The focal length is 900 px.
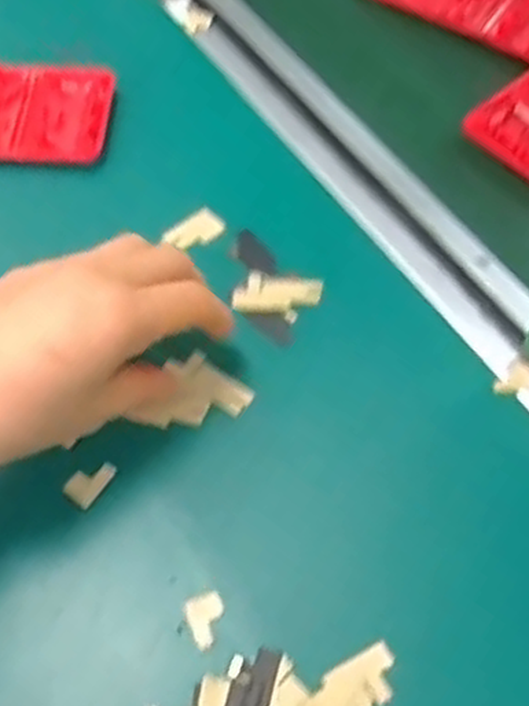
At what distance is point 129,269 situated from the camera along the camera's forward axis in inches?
13.37

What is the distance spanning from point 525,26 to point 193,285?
0.932ft

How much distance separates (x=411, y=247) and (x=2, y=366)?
0.693 ft

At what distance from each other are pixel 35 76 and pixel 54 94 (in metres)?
0.016

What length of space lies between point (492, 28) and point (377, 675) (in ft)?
1.186

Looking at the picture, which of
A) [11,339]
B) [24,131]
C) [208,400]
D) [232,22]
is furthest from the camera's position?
[232,22]

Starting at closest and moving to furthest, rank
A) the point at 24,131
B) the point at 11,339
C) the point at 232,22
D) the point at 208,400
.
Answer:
the point at 11,339
the point at 208,400
the point at 24,131
the point at 232,22

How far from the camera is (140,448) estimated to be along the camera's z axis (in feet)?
1.244

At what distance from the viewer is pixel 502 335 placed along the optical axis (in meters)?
0.407

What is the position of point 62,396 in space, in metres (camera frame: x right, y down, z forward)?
(-0.070, 0.015, 0.315)

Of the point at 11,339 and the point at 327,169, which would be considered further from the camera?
the point at 327,169

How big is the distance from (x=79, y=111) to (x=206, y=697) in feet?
0.960

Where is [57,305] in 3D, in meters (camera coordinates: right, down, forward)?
(-0.073, -0.017, 0.318)

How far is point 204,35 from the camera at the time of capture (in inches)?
19.65

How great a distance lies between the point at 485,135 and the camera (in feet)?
1.527

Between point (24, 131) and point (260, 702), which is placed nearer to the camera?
point (260, 702)

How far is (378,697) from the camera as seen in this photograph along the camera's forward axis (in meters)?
0.329

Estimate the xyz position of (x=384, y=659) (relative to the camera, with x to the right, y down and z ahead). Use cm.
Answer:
(4.4, 11.3, 33.8)

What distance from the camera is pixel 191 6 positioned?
1.662 feet

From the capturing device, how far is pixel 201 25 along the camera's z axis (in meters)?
0.500

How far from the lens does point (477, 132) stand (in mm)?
467

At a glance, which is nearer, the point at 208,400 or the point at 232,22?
the point at 208,400

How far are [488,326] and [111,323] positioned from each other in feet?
0.596
